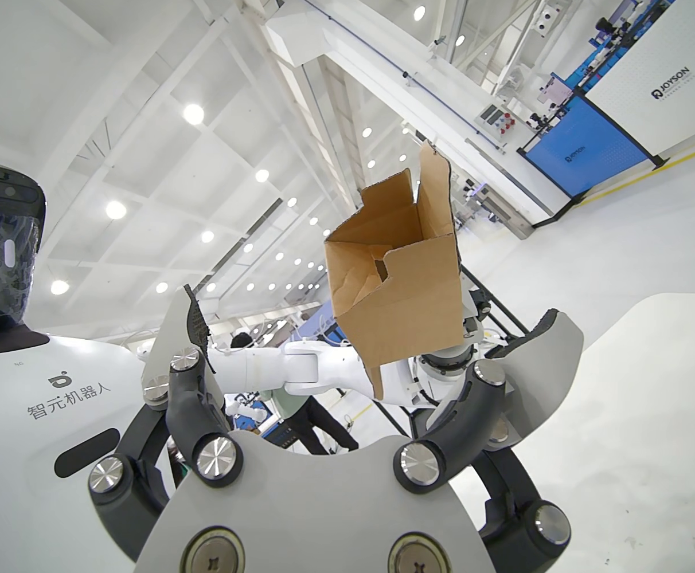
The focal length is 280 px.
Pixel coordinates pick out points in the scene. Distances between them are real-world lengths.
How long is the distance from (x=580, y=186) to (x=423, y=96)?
2264mm

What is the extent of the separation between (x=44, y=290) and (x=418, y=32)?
6713 millimetres

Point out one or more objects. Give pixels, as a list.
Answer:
- carton [398, 289]

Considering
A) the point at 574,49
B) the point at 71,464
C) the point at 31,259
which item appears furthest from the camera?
the point at 574,49

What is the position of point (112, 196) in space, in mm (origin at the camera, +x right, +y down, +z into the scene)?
(-2851, -1060, 2945)

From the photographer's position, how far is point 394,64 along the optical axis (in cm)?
324.2

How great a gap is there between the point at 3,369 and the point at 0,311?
105mm

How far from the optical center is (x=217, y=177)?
12.663 ft

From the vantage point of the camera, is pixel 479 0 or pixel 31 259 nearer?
pixel 31 259

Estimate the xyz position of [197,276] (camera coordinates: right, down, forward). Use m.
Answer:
(-2.945, -0.129, 4.956)

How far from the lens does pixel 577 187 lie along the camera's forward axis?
138.41 inches

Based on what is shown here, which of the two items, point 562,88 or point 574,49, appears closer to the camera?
point 562,88

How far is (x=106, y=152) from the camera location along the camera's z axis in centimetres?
260.5

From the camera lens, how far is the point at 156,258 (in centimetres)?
406.5

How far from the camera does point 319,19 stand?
2.810 m

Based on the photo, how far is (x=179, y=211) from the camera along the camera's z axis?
146.88 inches

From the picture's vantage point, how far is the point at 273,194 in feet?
16.008

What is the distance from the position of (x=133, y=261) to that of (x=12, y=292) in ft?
14.684
